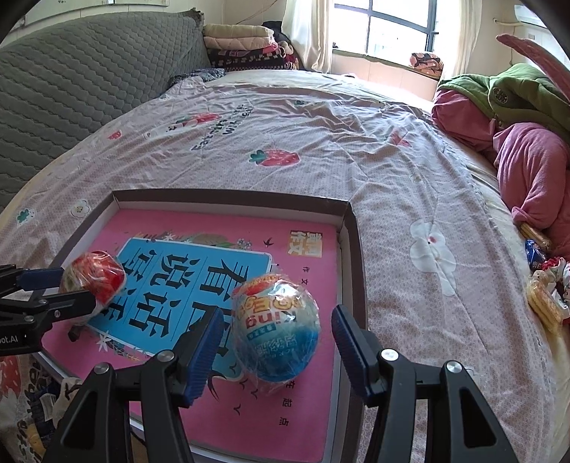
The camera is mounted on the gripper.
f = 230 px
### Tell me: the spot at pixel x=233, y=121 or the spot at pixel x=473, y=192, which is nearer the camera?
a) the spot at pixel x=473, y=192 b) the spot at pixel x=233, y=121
a

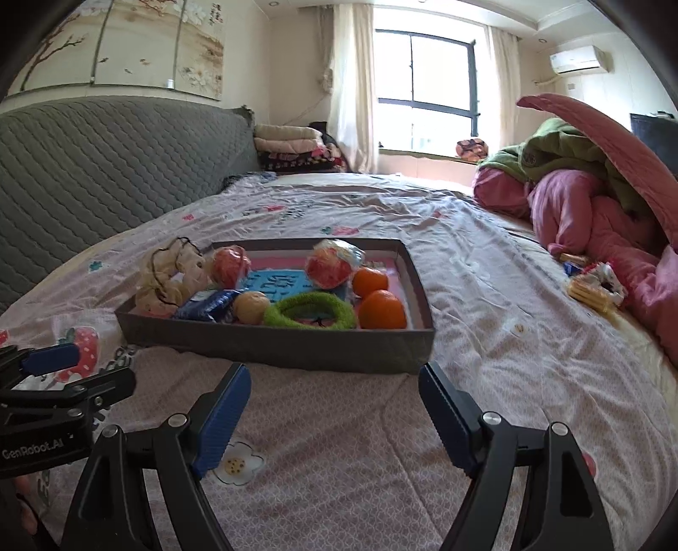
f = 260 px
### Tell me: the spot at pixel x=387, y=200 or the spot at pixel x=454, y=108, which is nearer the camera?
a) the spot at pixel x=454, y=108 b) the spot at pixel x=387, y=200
b

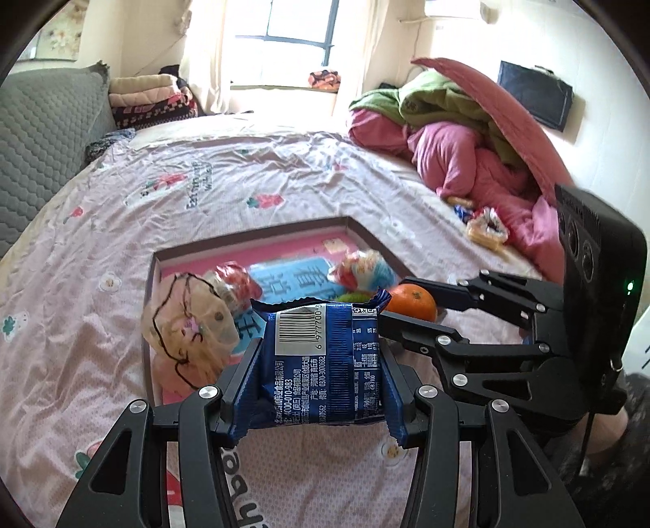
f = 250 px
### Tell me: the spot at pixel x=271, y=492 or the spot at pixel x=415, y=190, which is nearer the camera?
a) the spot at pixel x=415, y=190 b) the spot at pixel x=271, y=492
b

